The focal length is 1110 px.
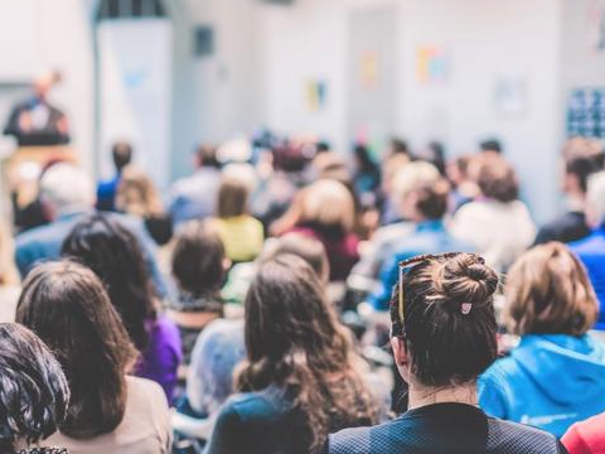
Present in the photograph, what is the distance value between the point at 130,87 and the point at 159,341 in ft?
29.5

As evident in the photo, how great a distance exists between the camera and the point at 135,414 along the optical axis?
8.60 feet

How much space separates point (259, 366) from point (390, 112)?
866 cm

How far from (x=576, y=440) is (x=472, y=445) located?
1.68ft

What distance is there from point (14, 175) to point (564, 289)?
6447 mm

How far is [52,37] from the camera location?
11.8 metres

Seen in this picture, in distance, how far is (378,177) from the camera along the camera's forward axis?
989 cm

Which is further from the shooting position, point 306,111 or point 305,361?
point 306,111

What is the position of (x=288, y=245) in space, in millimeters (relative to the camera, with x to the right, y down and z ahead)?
(-52, 66, 3999)

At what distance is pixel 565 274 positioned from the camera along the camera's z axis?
10.1 ft

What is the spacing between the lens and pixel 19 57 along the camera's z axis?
36.7 feet

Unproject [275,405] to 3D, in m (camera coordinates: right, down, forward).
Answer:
(-0.07, 0.44, 2.77)

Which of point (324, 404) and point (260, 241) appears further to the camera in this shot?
point (260, 241)

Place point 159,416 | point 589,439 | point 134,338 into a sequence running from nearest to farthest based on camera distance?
point 589,439
point 159,416
point 134,338

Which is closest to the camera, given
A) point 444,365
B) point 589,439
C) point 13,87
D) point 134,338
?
point 444,365

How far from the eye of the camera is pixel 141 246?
3790 mm

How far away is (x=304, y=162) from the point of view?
802 centimetres

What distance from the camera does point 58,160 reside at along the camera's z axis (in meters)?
7.09

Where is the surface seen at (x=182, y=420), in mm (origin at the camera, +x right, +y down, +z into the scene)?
(-383, 616, 3533)

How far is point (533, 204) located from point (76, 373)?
25.3ft

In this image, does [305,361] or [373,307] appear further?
[373,307]

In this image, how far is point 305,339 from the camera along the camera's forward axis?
9.35ft

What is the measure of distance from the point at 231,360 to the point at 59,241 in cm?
175
